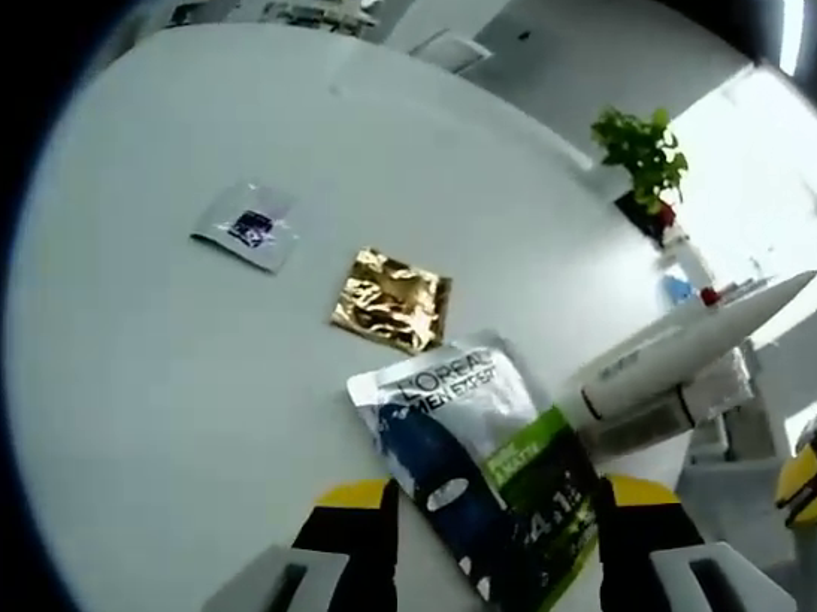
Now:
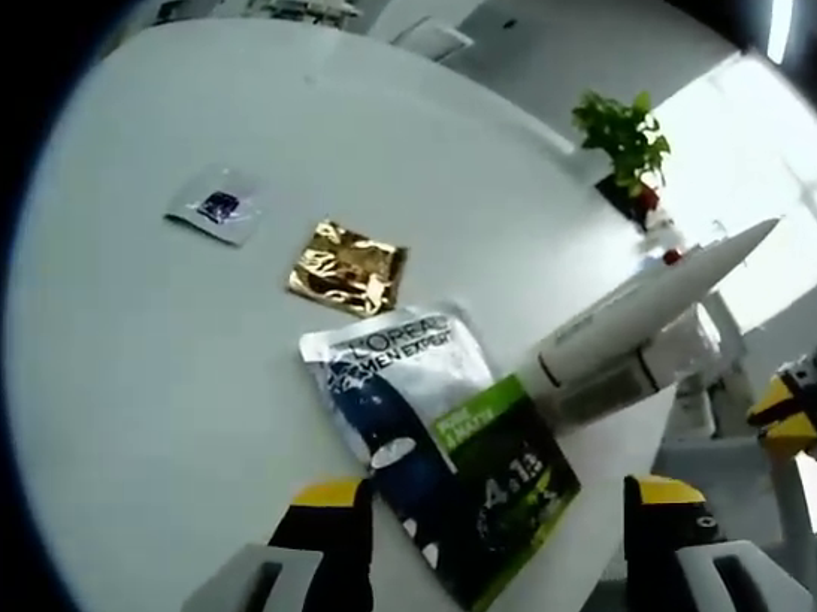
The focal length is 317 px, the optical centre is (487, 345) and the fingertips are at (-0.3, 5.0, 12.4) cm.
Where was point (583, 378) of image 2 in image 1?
[624, 412]
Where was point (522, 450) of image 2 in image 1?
[563, 481]
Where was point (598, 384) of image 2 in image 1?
[638, 417]
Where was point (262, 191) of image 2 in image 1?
[295, 211]
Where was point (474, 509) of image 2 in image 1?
[521, 543]
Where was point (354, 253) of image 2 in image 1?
[397, 283]
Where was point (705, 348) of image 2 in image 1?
[738, 388]
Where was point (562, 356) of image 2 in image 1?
[606, 391]
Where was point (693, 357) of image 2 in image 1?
[727, 395]
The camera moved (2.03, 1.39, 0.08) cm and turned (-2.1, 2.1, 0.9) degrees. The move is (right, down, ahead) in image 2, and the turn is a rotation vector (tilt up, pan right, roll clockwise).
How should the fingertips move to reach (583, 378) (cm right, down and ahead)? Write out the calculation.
Same point in image 1: (624, 412)
Lens distortion: too large to triangulate
Depth by eye ≈ 17.7 cm
Right of the camera ≈ 5.5 cm
Down from the camera ≈ 1.9 cm
Offset = (right, down, depth) - fingertips = (5.5, 1.9, 17.7) - (-0.3, 5.0, 12.4) = (5.8, -3.1, 5.3) cm
Between the fingers? no
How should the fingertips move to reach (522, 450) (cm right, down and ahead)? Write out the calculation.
Same point in image 1: (563, 481)
Lens distortion: too large to triangulate
Depth by eye ≈ 17.9 cm
Right of the camera ≈ 2.0 cm
Down from the camera ≈ 6.1 cm
Offset = (right, down, depth) - fingertips = (2.0, 6.1, 17.9) - (-0.3, 5.0, 12.4) = (2.3, 1.1, 5.5) cm
Between the fingers? no
